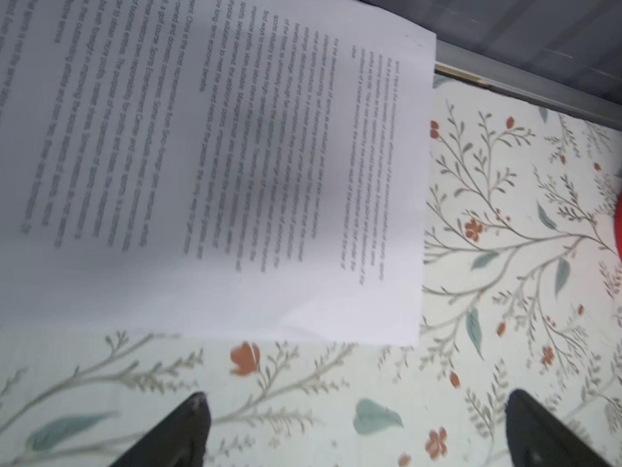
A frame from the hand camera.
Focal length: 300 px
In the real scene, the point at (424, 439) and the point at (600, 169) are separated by 26.8 cm, point to point.
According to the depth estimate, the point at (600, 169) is 23.8 cm from the camera.
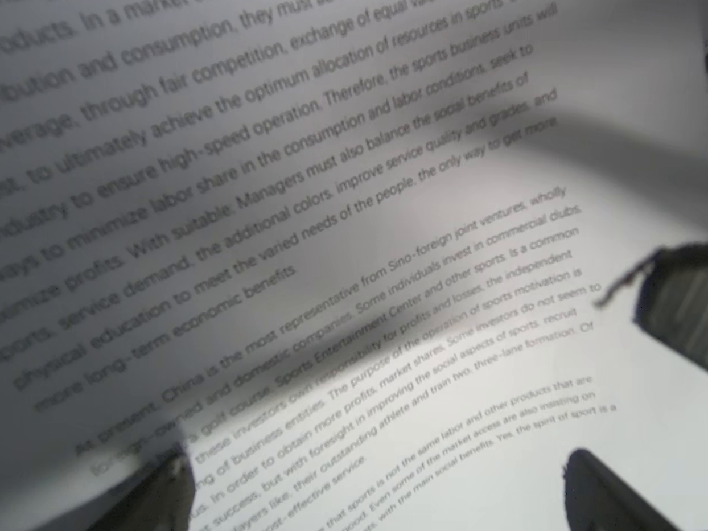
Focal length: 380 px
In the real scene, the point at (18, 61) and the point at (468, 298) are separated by 11.3 cm, point to point.
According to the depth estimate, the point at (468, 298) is 11.8 cm from the camera.
